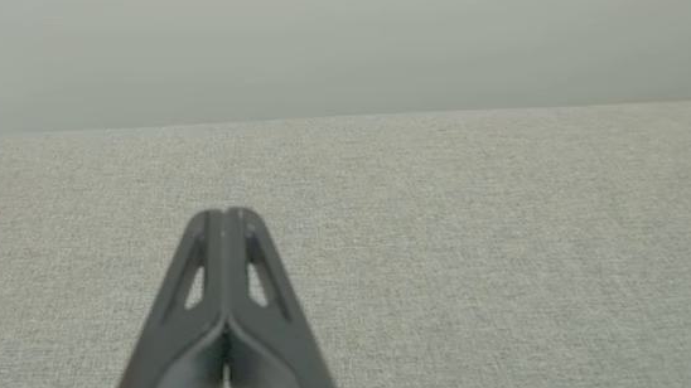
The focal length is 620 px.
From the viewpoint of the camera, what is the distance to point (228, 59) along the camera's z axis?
0.663 meters

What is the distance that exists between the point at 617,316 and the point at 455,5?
1.371 feet

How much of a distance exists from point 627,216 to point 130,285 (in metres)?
0.271

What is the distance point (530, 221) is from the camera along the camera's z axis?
1.196ft

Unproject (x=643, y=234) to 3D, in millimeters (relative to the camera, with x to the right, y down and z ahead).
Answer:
(152, 21, 361)

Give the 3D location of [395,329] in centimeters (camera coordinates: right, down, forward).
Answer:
(2.1, 6.2, 29.4)

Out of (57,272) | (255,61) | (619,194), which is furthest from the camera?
(255,61)

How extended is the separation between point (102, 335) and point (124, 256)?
0.181 feet

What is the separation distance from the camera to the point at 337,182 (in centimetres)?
38.6

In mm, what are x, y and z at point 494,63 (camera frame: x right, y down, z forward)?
(151, -137, 694)

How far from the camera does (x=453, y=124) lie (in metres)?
0.468

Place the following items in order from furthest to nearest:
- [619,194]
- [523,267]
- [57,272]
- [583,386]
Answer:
[619,194] → [523,267] → [57,272] → [583,386]

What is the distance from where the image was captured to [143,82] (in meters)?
0.671

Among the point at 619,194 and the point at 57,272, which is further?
the point at 619,194

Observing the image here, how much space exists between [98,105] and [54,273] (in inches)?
16.83

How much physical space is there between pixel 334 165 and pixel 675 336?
19.5cm

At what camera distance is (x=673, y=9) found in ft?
2.211

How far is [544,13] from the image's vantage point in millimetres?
664

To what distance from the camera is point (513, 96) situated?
28.37 inches

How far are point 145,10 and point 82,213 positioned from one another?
34.6cm

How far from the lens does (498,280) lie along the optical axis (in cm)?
32.4

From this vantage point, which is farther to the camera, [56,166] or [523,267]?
[56,166]

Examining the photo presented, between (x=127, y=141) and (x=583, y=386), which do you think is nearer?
(x=583, y=386)
